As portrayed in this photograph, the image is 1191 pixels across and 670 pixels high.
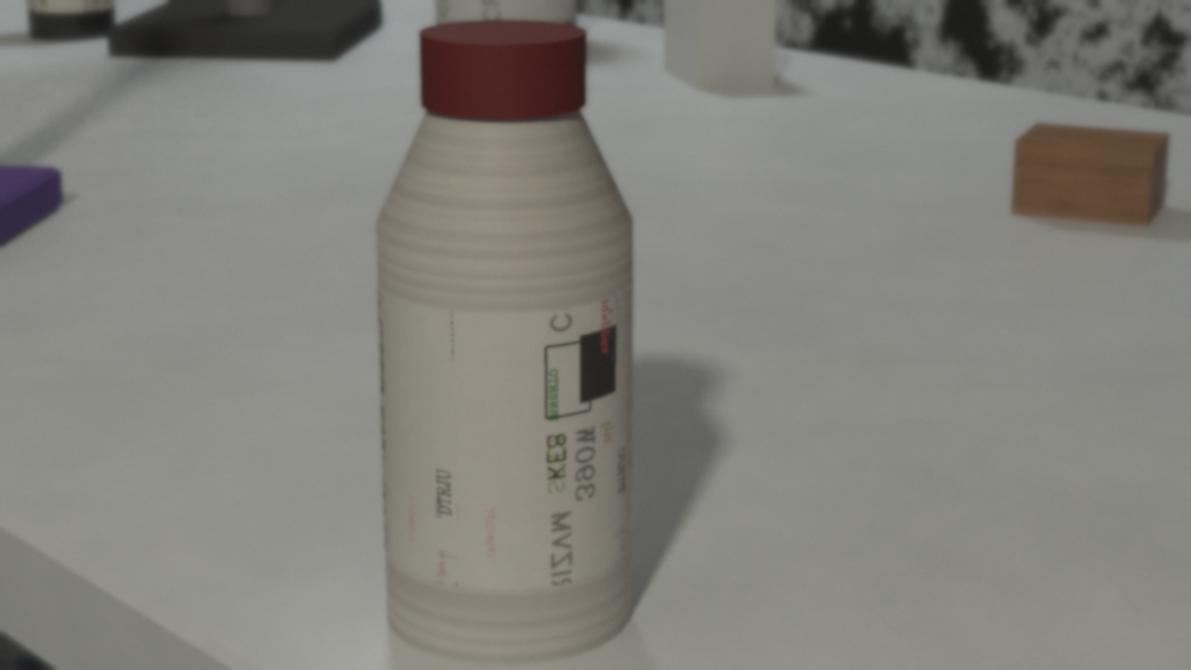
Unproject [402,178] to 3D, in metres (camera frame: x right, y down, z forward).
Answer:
(-0.035, -0.028, 0.378)

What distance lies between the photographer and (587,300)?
0.37 metres

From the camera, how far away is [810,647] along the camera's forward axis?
395mm

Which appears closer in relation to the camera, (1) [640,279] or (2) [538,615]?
(2) [538,615]

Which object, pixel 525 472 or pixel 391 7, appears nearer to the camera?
pixel 525 472

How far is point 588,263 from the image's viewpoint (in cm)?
37.1

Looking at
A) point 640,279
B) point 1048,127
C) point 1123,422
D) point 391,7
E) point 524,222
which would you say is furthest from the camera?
point 391,7

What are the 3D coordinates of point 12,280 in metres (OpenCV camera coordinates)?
(-0.177, -0.017, 0.642)

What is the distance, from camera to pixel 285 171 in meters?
0.79

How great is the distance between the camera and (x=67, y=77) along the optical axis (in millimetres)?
985

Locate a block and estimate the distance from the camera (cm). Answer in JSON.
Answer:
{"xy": [1090, 173], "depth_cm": 71.3}

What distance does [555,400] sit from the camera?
1.229 ft

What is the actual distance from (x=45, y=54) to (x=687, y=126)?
0.36m

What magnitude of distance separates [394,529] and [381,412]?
0.02 meters

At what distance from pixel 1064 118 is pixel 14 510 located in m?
0.56

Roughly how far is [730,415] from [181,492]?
137mm

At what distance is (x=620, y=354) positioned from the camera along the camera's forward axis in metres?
0.38

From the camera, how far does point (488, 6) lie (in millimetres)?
1044
